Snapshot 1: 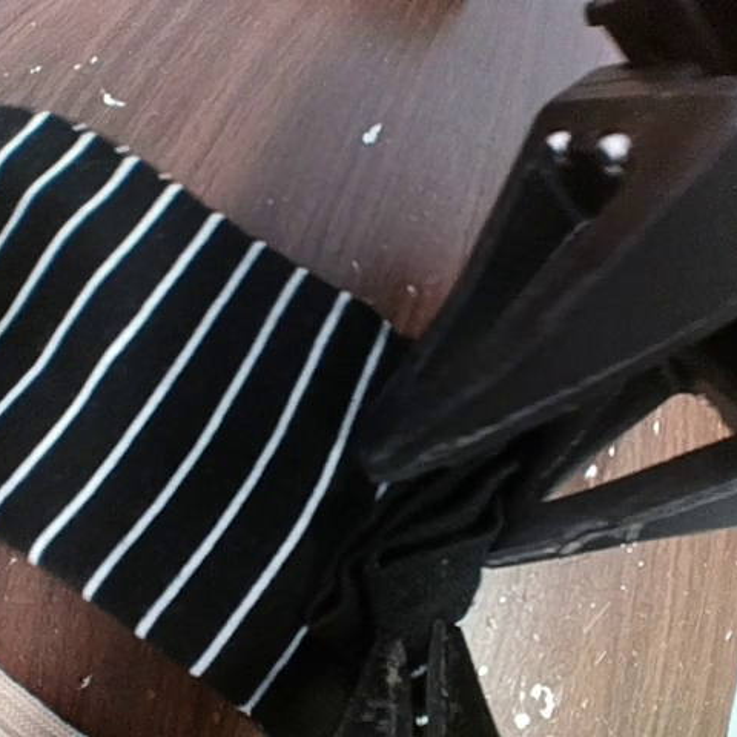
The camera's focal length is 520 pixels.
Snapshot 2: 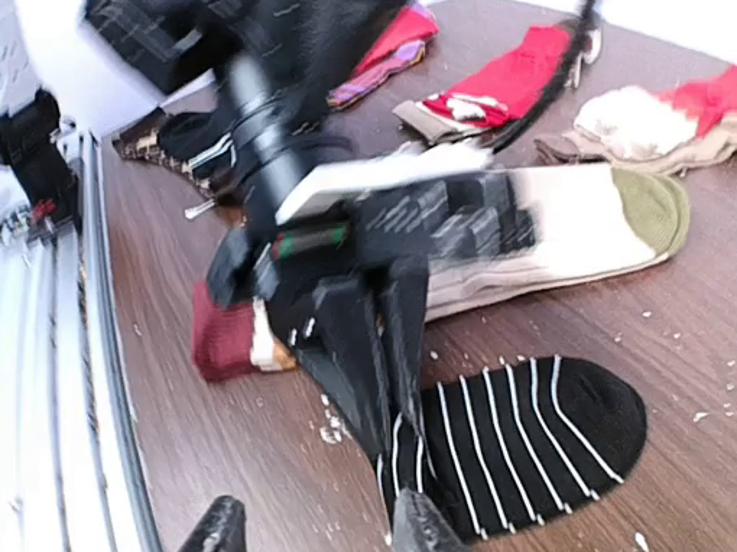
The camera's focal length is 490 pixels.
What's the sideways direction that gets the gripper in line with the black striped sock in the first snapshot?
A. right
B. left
B. left
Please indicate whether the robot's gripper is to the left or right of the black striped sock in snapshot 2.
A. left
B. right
A. left
